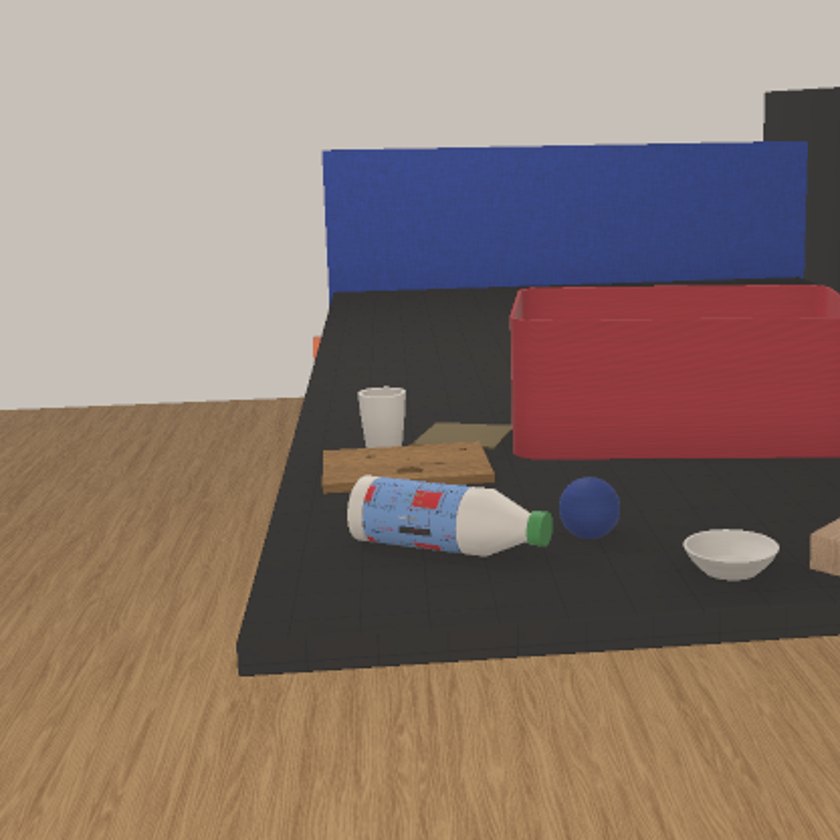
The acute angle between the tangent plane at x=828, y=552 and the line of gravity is 0°.
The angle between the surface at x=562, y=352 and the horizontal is 90°.
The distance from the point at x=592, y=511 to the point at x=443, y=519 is 13.5 cm.
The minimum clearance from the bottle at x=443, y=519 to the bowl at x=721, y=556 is 11.6 cm.
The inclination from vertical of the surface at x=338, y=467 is 90°.
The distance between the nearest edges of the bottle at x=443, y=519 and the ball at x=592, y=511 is 3.0 cm.
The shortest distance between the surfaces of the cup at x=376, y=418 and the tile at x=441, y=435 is 1.3 cm.
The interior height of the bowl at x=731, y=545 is 1.8 cm.
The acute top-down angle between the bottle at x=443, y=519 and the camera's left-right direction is 27°.
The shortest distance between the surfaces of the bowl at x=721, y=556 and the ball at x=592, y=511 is 7.7 cm.
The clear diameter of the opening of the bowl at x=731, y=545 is 7.5 cm.
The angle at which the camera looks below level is 14°.
